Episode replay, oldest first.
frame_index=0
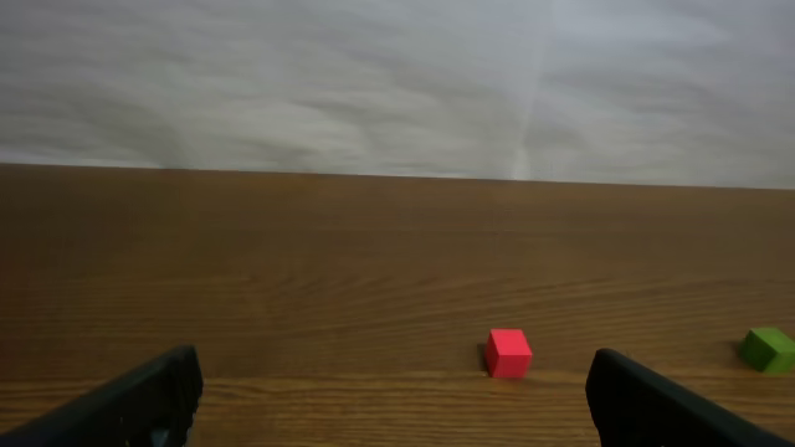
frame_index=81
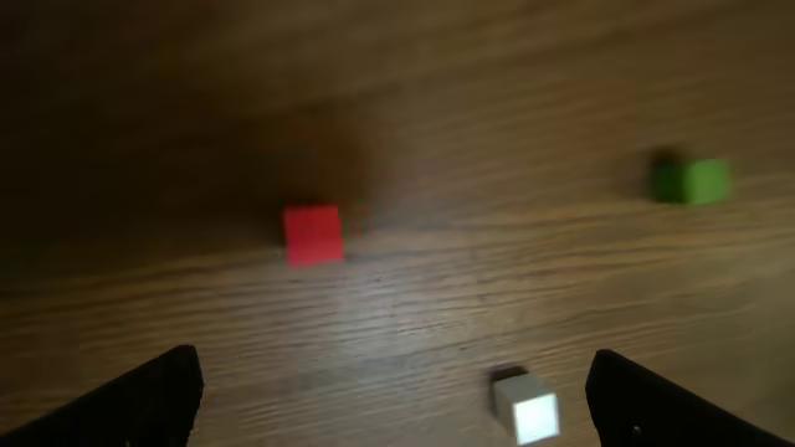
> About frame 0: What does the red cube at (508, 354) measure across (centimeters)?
3.6 centimeters
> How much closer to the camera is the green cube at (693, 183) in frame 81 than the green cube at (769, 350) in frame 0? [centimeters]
7.8 centimeters
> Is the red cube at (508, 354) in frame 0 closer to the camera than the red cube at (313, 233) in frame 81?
nope
